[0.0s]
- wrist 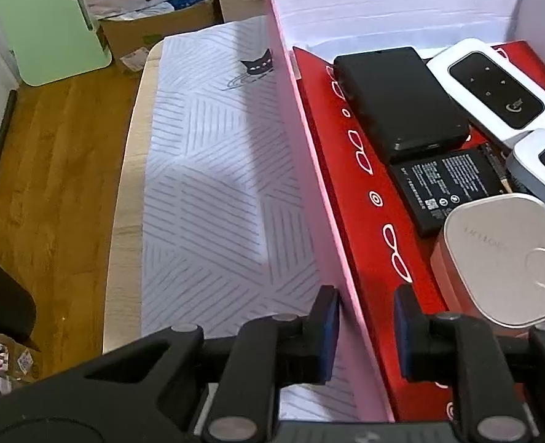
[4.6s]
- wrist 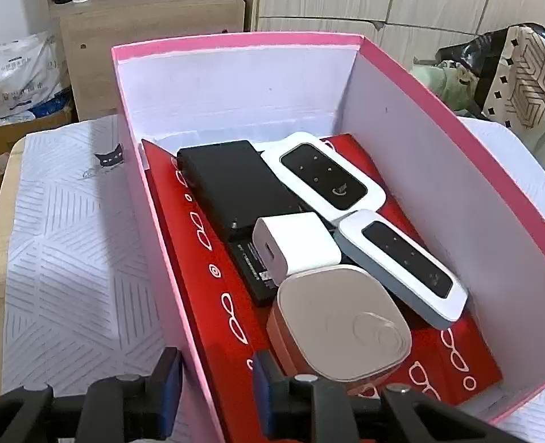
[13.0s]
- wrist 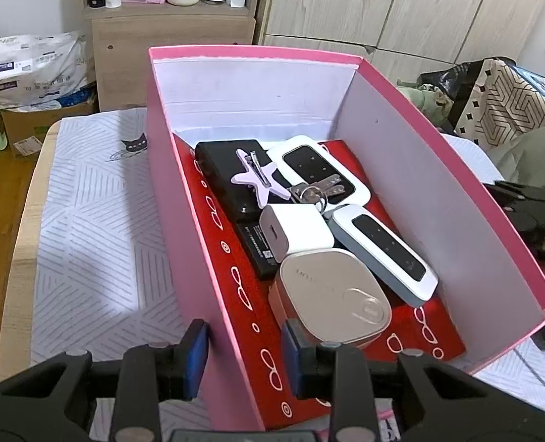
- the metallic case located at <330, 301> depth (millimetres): 235
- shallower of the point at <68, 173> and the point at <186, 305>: point at <186, 305>
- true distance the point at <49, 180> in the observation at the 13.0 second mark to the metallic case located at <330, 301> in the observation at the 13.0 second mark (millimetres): 260
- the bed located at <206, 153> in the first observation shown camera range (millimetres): 304
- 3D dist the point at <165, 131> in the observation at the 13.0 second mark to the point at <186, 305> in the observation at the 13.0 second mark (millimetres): 102
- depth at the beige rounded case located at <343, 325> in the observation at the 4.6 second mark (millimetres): 227
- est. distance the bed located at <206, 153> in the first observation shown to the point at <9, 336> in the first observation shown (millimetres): 945
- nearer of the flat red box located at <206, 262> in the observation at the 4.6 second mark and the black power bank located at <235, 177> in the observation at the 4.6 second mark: flat red box
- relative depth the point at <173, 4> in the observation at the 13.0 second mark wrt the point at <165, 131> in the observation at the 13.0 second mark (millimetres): 693
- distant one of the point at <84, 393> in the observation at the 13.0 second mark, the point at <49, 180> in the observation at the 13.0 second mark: point at <49, 180> in the observation at the 13.0 second mark
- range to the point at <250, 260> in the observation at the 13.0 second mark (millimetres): 270
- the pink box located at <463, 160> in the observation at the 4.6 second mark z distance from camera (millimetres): 263
